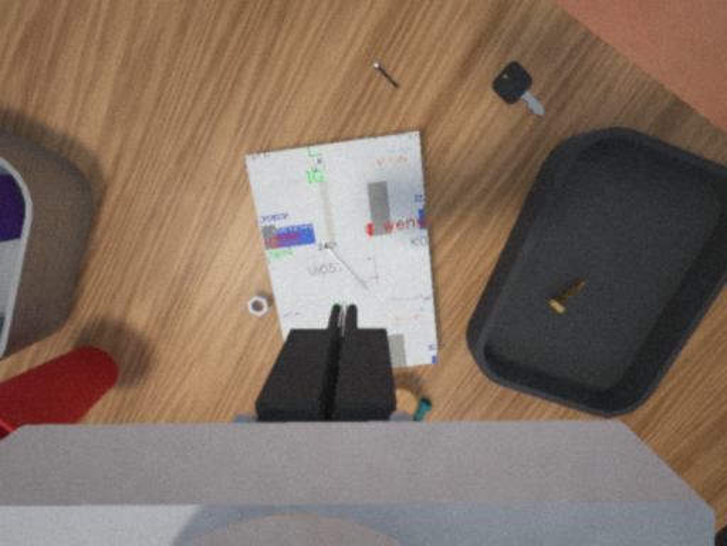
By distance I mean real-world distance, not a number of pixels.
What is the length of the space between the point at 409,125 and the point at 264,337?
0.217m

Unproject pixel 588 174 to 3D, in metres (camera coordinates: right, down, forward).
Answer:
(0.176, -0.077, 0.272)

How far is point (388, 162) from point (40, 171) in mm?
243

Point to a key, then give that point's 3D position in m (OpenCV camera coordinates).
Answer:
(516, 87), at (0.113, -0.137, 0.256)

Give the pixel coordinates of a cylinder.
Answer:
(405, 394)

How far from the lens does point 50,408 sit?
0.250 metres

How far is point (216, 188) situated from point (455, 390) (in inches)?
10.87

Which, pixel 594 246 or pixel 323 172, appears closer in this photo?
pixel 323 172

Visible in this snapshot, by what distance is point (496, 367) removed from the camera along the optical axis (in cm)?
30.9

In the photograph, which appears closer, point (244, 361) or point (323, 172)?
point (323, 172)

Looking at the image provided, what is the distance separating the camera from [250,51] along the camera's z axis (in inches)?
9.99

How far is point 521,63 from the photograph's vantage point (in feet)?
0.835

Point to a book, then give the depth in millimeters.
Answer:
(359, 228), 268 millimeters

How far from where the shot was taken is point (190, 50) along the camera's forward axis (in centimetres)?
25.4

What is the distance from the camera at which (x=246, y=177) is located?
0.277 metres

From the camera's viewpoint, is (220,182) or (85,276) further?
(85,276)

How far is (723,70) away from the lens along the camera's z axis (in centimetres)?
104.0

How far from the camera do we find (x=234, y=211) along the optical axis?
28.5 cm

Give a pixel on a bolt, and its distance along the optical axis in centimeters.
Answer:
[385,74], 25.4 centimeters

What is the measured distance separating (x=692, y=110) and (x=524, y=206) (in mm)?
139

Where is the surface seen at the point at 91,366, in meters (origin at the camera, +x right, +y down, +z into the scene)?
(-0.233, 0.080, 0.298)

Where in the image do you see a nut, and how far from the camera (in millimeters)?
[256, 309], 303 millimeters
